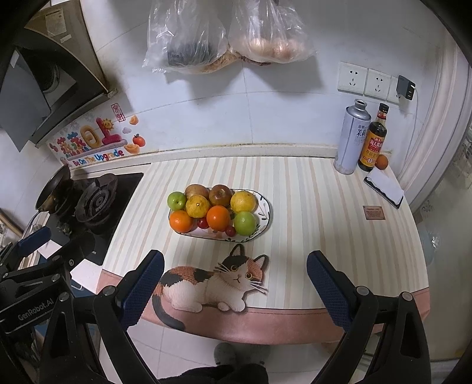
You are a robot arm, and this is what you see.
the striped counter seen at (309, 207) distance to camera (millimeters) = 470
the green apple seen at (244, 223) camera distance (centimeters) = 41
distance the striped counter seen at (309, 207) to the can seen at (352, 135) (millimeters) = 242
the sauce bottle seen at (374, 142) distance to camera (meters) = 0.42
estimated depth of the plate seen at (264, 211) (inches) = 18
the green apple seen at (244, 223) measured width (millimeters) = 53
